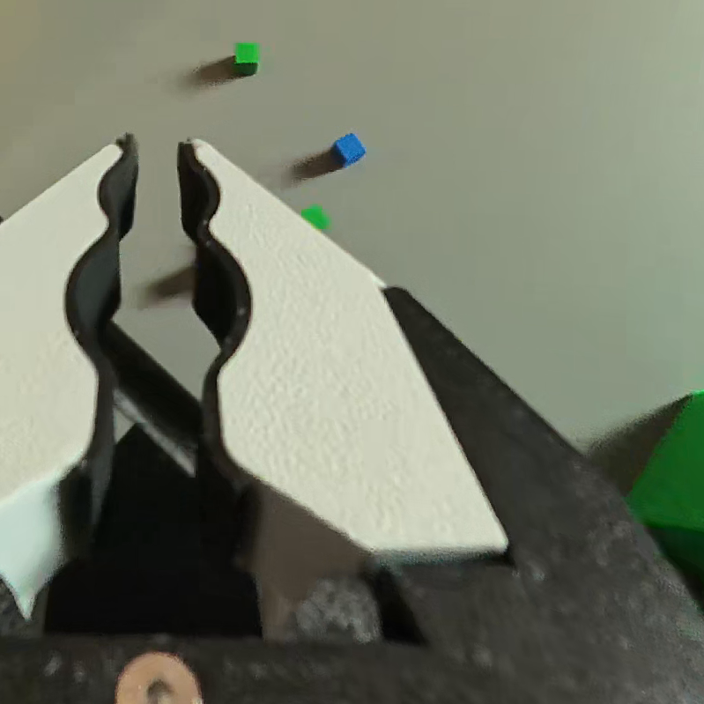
the surface at (562, 38) observed depth: 34.1 cm
the surface at (363, 341)/the surface at (142, 400) closer to camera: the surface at (363, 341)
the surface at (352, 104) depth value: 31.4 cm
the surface at (529, 516) depth estimate: 7.7 cm
the surface at (355, 532) camera distance: 7.1 cm
the surface at (142, 335) depth: 27.9 cm
